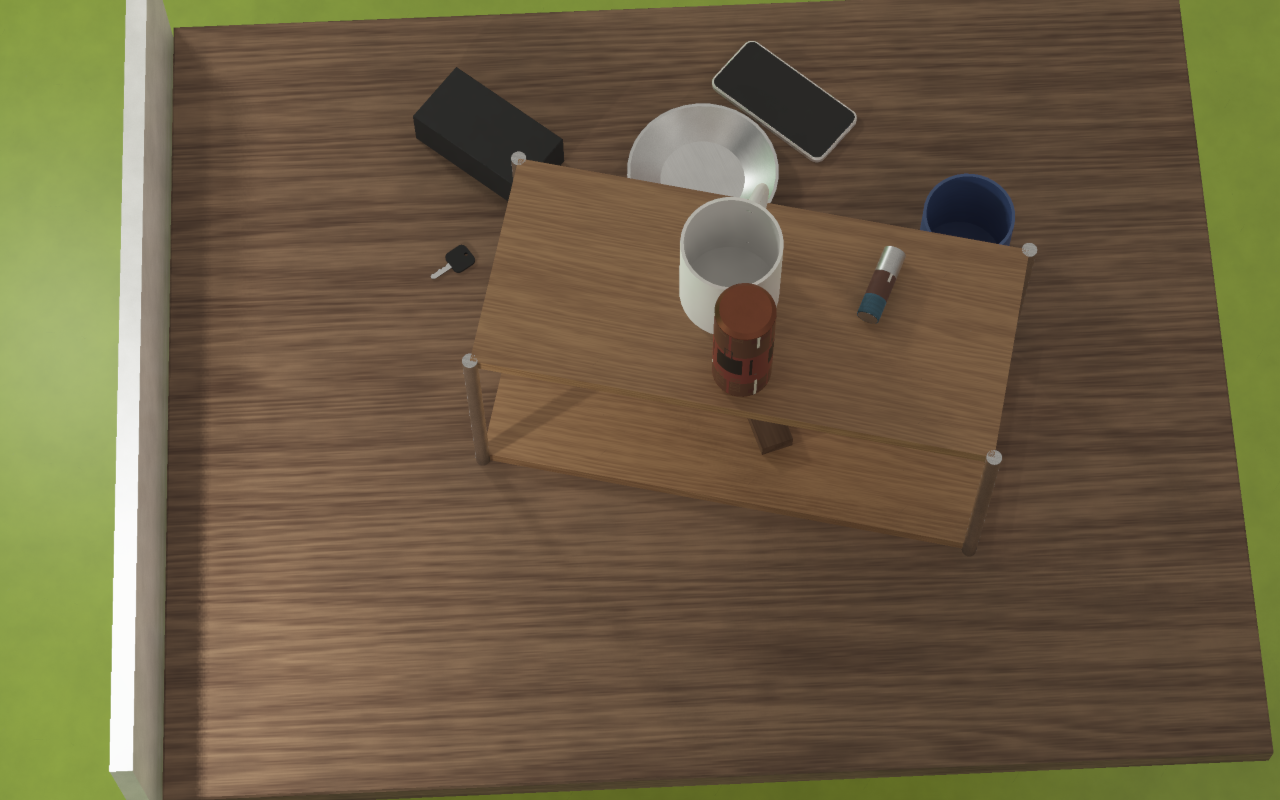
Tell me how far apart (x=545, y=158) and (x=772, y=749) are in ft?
2.059

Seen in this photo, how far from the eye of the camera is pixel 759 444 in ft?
9.834

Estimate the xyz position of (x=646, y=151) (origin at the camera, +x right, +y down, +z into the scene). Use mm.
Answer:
(6, -247, 3127)

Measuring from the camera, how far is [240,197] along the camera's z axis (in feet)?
10.258

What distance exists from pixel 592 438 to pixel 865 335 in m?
0.335

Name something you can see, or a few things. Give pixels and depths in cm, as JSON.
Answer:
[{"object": "box", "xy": [482, 132], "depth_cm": 309.8}, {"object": "mug", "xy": [728, 252], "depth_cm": 283.3}]

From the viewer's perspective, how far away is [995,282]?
2825mm

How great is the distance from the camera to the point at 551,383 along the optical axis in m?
3.033

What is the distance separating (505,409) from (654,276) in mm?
269

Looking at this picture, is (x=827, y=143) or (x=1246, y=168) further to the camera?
(x=1246, y=168)

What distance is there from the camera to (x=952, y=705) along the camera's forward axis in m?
2.922

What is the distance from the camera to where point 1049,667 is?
2936mm

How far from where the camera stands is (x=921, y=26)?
125.89 inches

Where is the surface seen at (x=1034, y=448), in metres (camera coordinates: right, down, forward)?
(0.379, 0.047, 3.020)

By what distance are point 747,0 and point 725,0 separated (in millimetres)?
28

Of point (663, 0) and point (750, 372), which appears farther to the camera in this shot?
point (663, 0)

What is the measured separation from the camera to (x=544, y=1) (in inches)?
159.79
